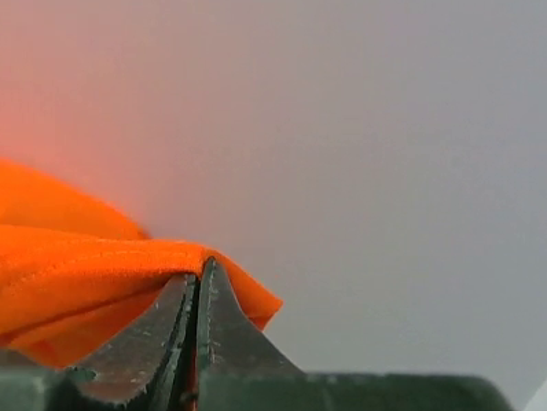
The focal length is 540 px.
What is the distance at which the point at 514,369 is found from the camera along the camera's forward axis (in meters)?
0.658

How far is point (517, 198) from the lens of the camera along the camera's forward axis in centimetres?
52.7

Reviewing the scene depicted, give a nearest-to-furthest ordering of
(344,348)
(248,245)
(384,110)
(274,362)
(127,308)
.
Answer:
(274,362), (127,308), (384,110), (248,245), (344,348)

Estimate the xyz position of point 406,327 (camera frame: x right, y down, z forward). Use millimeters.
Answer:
(151, 141, 639)

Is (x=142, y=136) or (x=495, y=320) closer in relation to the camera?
(x=142, y=136)

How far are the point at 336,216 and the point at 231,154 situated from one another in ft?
0.408

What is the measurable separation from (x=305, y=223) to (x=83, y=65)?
270 millimetres

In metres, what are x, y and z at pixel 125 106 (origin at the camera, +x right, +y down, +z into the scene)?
(-0.143, -0.096, 0.512)

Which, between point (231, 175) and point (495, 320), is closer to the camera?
point (231, 175)

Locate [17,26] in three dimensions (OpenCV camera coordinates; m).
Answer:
(-0.236, -0.165, 0.476)

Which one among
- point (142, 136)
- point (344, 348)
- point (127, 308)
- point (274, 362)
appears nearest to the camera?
point (274, 362)

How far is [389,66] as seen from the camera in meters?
0.467

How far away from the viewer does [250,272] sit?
617 millimetres

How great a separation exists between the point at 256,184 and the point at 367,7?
0.198 metres

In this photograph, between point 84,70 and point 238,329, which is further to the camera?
point 84,70

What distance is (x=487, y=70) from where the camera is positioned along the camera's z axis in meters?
0.461

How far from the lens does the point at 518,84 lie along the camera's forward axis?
46.6 centimetres

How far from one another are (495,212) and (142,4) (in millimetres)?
380

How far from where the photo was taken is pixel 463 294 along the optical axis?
0.602 metres

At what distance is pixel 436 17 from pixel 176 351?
1.375ft

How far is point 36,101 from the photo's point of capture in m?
0.518

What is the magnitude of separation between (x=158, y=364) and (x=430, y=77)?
0.438 metres

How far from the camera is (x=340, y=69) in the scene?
1.552 ft
